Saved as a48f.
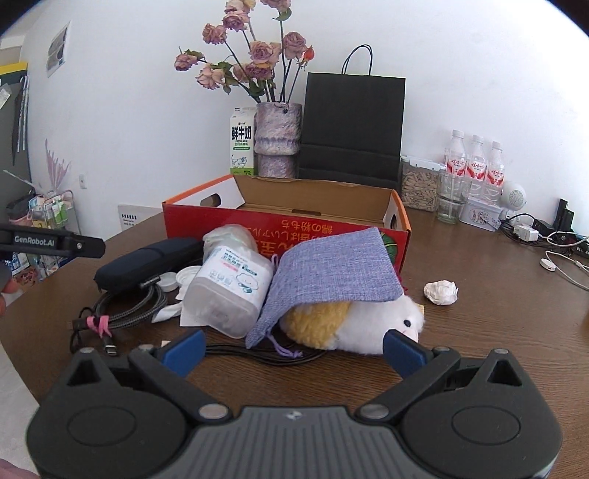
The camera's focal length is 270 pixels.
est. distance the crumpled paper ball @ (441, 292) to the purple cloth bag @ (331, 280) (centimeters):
16
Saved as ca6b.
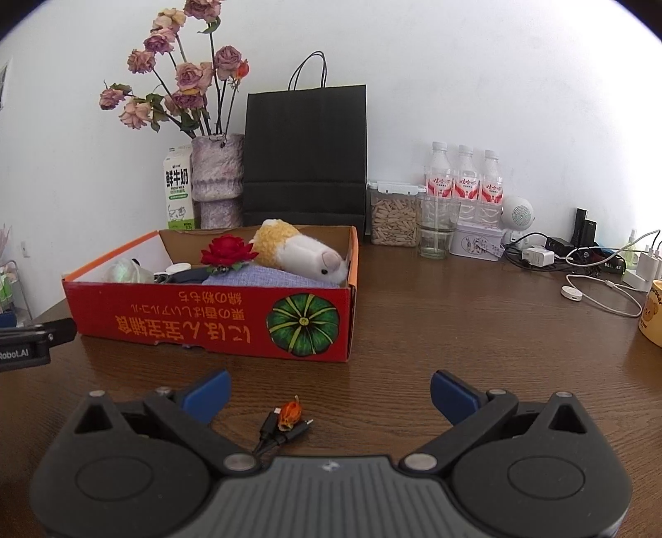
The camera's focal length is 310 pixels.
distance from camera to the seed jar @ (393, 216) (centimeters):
59
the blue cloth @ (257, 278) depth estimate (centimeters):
31
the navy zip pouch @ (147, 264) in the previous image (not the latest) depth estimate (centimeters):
27
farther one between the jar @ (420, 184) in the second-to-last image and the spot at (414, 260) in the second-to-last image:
jar @ (420, 184) in the second-to-last image
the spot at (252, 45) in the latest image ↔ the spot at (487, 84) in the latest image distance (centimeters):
57
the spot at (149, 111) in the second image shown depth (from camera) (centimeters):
47
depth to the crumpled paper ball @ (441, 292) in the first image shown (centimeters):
28
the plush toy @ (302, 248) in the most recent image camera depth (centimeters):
35
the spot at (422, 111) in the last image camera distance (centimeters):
58
